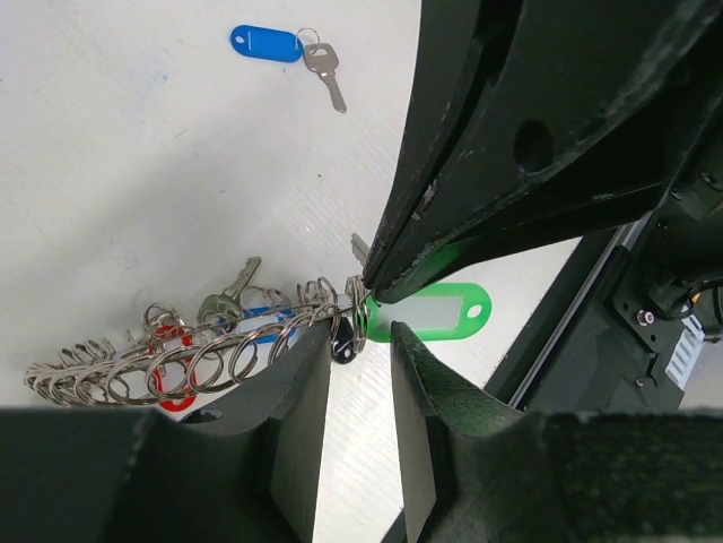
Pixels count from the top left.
(1) Whats the length of the blue tag at <257, 42>
Measure in cm. A rough figure will do. Answer in a sentence.
Solution: I'd guess 5 cm.
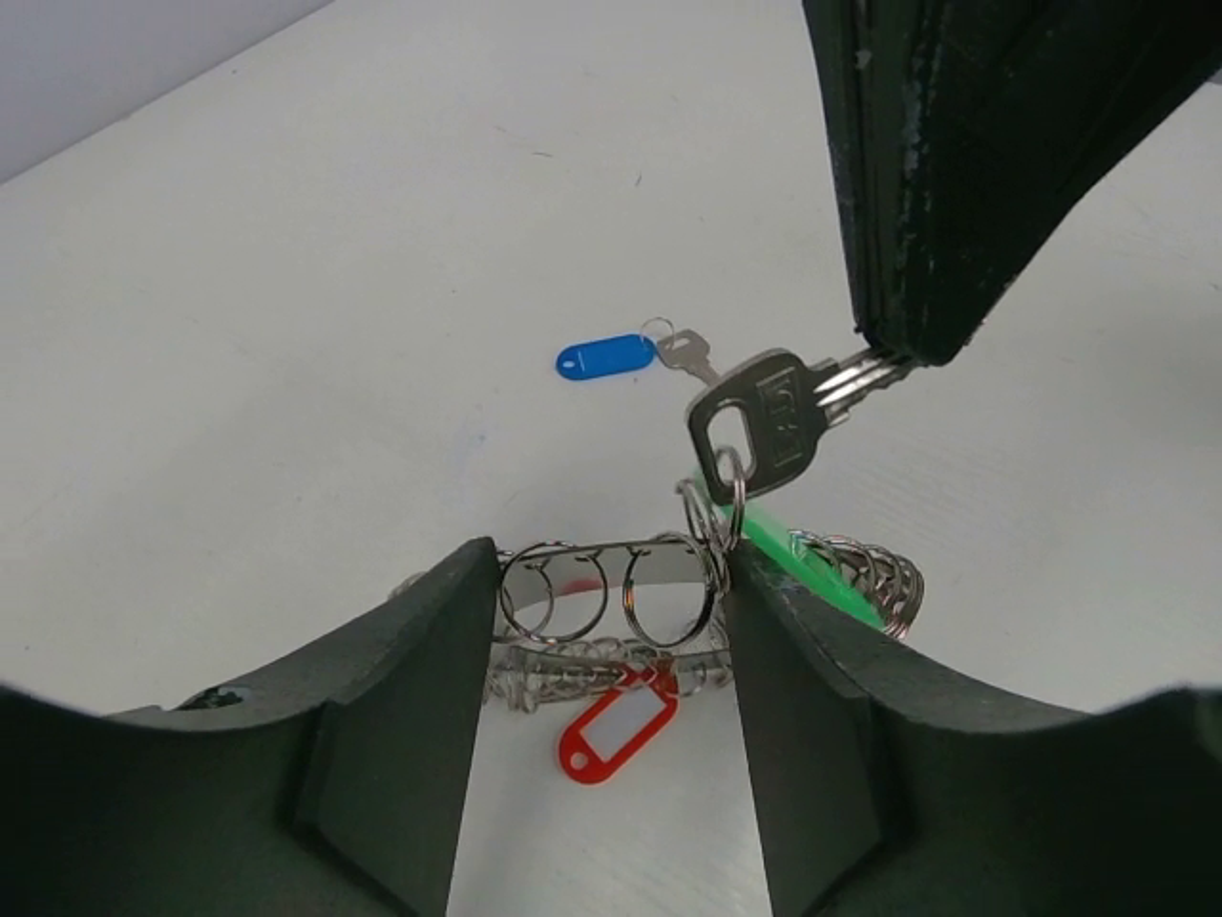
(2) Whats the length of the red tag at <631, 715>
Measure in cm. A rough figure will do. Answer in a sentence.
Solution: I'd guess 5 cm.
